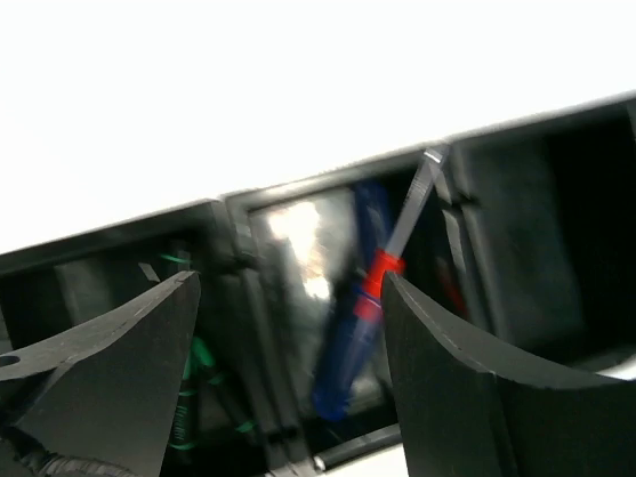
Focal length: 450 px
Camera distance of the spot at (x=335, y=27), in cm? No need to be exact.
About 30 centimeters
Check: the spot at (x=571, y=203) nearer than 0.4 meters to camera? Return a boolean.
True
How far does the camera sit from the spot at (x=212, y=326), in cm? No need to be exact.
About 28 centimeters
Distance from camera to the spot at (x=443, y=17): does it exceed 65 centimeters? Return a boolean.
False
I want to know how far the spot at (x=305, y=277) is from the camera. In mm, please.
About 302 millimeters
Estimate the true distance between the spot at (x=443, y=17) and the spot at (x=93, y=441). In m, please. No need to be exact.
About 0.33 meters
